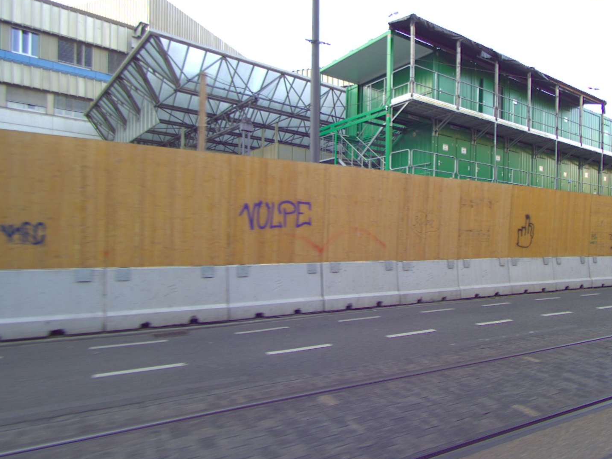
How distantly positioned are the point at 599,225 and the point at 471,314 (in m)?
8.89

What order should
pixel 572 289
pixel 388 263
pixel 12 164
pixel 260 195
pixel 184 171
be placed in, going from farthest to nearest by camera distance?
pixel 572 289 → pixel 388 263 → pixel 260 195 → pixel 184 171 → pixel 12 164

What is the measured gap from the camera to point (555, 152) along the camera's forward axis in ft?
70.1

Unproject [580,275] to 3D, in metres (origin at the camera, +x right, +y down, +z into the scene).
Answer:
(8.98, 1.44, 13.04)

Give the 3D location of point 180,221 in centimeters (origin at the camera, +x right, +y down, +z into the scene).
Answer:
(-222, -14, 770)

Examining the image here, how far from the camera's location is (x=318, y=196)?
8.80 m

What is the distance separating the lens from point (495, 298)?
10130 millimetres

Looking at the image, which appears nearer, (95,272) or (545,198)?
(95,272)

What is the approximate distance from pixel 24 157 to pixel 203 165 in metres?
2.61

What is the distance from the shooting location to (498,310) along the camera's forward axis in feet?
27.6

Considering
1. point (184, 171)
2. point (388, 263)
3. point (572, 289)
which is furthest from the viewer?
point (572, 289)

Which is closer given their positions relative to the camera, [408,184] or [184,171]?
[184,171]

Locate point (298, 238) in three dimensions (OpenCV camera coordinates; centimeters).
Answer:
(-15, 17, 870)

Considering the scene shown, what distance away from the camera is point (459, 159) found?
17187 millimetres

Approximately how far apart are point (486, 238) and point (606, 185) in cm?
1939

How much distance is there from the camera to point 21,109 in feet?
94.2

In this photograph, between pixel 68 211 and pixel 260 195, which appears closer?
pixel 68 211

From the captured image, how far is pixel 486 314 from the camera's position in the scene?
8060 mm

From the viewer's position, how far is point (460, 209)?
1068cm

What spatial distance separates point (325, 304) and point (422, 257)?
2.99 m

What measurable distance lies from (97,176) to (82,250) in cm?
117

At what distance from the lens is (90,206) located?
7.09 m

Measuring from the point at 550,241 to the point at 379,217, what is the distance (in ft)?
21.6
